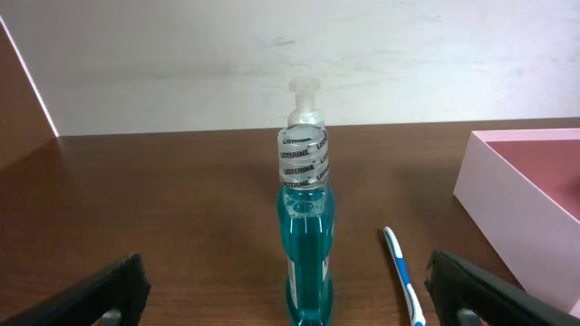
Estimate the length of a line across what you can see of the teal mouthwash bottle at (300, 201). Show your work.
Actual size ≈ 3.6 cm
Edge pixels: (277, 201), (333, 201)
Size in the image = 333 − 277 = 56 px
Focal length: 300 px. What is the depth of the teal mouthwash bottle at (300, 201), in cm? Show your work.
Depth = focal length × actual size ÷ size in the image = 300 × 3.6 ÷ 56 = 19.3 cm
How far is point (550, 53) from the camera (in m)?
0.539
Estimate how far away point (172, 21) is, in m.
0.534
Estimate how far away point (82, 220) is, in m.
0.390
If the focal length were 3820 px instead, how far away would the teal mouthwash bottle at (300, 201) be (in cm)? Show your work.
Depth = focal length × actual size ÷ size in the image = 3820 × 3.6 ÷ 56 = 245.6 cm
